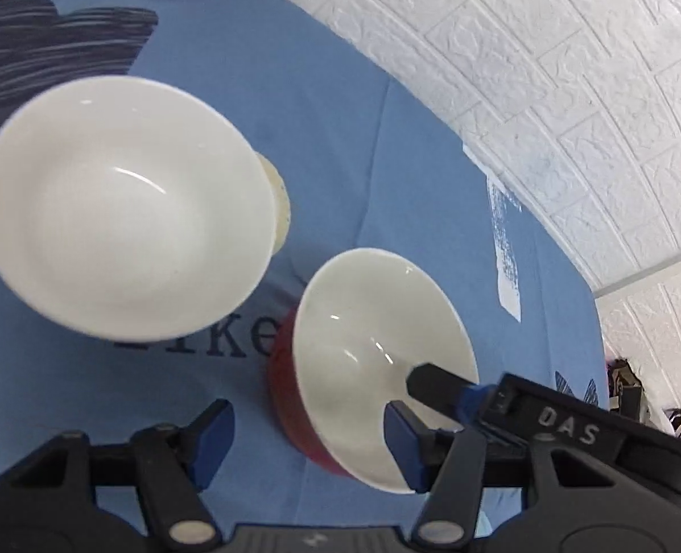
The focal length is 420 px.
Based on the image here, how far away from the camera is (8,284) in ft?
0.311

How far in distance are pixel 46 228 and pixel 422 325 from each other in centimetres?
18.2

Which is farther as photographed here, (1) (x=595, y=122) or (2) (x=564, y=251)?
(2) (x=564, y=251)

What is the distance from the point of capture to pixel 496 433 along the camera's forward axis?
13.2cm

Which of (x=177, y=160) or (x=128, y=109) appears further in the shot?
(x=177, y=160)

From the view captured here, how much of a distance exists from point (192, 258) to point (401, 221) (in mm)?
184

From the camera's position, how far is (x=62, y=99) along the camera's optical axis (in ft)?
0.421

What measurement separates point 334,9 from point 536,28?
0.210m

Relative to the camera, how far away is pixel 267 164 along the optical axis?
25.4 centimetres

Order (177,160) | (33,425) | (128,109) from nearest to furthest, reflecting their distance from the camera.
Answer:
(33,425) → (128,109) → (177,160)

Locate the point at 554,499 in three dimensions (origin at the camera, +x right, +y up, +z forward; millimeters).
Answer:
(39, -39, 61)

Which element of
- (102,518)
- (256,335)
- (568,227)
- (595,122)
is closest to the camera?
(102,518)

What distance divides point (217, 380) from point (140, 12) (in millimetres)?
264

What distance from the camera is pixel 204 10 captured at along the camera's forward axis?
0.941 feet

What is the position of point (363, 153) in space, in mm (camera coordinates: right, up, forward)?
(18, 97, 325)

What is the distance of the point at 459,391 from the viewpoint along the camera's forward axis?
170 mm

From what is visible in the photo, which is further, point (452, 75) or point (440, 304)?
point (452, 75)

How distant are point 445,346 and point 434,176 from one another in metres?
0.218

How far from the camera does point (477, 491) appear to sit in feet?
0.223

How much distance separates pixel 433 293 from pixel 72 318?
164 mm

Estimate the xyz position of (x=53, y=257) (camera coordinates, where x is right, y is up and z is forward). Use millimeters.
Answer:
(-110, 9, 137)

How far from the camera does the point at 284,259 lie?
0.232m

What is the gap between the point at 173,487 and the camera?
0.067 metres
